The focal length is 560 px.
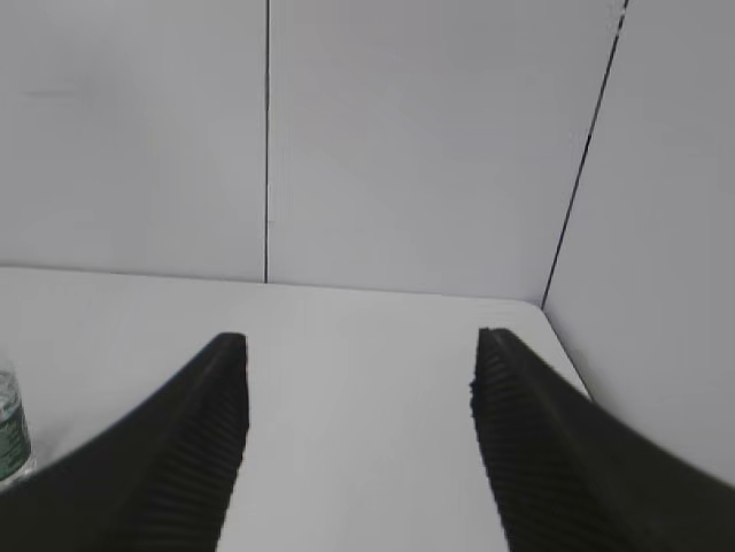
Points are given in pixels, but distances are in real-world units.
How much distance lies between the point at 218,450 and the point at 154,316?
2.026ft

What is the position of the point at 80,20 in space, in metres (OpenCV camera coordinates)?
(-0.312, -0.253, 0.612)

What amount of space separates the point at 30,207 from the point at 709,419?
769mm

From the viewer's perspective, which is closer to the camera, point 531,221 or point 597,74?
point 597,74

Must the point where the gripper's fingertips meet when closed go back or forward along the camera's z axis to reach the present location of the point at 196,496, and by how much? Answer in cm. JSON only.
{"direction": "back", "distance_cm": 3.3}

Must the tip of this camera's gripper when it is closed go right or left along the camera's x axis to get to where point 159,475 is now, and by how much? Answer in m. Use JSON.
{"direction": "left", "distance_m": 0.026}

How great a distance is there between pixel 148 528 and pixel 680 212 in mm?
543

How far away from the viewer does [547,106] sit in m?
0.671

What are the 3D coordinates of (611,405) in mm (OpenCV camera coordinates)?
(261, 163, 615)

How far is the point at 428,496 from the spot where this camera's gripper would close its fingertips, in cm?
40.4

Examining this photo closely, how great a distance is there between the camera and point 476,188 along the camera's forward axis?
71.8cm

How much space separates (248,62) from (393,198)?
0.235 meters

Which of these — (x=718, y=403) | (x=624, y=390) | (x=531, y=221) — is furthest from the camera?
(x=531, y=221)

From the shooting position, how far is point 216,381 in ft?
0.316

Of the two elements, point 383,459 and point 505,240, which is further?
point 505,240

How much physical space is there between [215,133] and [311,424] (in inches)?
14.14

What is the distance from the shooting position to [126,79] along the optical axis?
0.643 metres

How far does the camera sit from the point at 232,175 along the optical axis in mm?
700

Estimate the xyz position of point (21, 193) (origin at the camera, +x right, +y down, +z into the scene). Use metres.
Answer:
(-0.432, -0.075, 0.703)

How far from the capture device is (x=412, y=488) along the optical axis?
1.594ft

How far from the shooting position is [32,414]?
0.520 metres

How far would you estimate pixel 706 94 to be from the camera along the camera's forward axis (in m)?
0.483

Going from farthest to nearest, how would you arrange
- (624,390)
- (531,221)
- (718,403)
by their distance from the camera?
(531,221) > (624,390) > (718,403)

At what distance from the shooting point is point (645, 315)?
1.823 ft

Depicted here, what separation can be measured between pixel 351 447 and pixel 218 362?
446 millimetres

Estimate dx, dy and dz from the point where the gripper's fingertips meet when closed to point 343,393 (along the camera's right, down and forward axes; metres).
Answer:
(-0.026, 0.118, 0.461)
